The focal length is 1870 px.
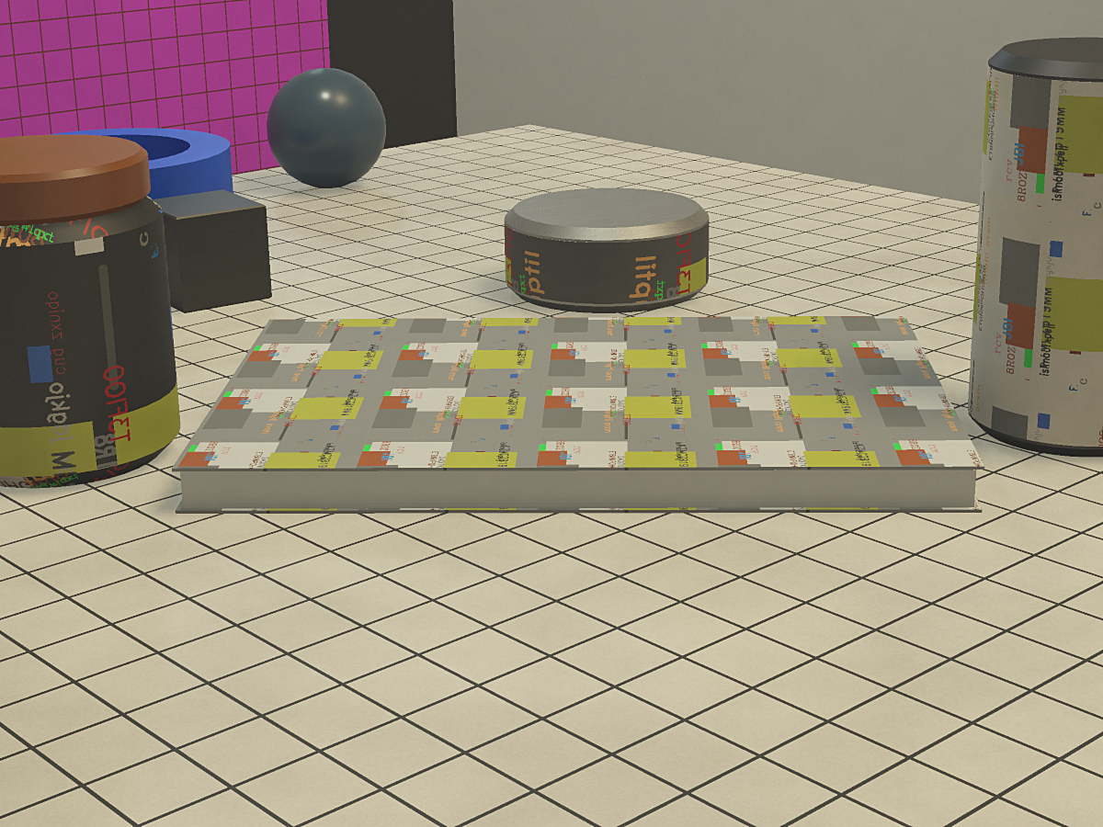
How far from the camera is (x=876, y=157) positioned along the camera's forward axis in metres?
3.692

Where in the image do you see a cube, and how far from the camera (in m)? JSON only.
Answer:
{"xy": [215, 250], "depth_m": 0.759}

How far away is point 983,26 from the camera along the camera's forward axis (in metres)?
3.506

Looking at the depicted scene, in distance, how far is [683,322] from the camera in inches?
26.92

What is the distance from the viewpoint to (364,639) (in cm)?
46.7

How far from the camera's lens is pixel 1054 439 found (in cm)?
57.9

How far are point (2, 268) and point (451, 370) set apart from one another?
0.156 m

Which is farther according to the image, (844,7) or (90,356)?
(844,7)

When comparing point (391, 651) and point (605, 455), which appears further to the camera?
point (605, 455)

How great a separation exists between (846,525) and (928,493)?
2.8 centimetres

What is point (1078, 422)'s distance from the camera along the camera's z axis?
1.888ft

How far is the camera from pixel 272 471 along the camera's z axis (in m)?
0.546

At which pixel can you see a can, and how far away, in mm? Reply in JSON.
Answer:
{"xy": [607, 250], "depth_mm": 737}

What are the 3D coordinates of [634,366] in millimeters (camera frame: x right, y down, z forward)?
(28, -16, 633)

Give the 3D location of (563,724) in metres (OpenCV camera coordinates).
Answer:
(0.003, 0.070, 0.423)

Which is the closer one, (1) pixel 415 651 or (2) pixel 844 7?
(1) pixel 415 651

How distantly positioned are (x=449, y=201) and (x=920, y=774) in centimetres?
60.1

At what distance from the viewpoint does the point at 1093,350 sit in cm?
56.8

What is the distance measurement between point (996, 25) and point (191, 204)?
2.963m
